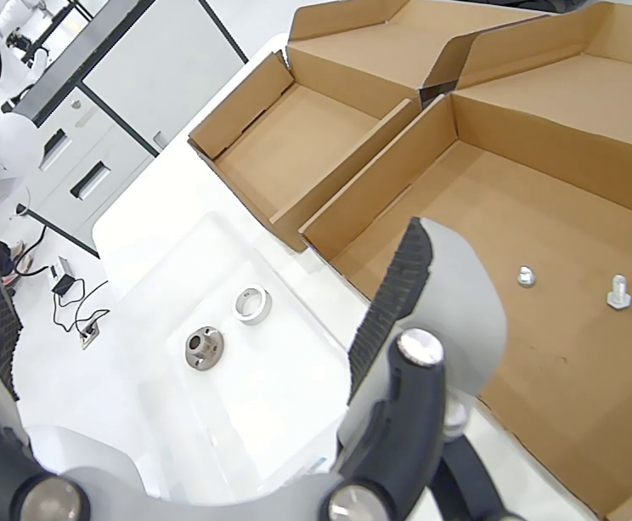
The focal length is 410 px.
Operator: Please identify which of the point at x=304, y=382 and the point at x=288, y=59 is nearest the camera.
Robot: The point at x=304, y=382
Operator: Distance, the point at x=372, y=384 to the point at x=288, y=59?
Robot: About 71 cm
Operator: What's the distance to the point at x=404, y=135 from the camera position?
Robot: About 46 cm
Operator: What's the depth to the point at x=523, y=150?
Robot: About 44 cm
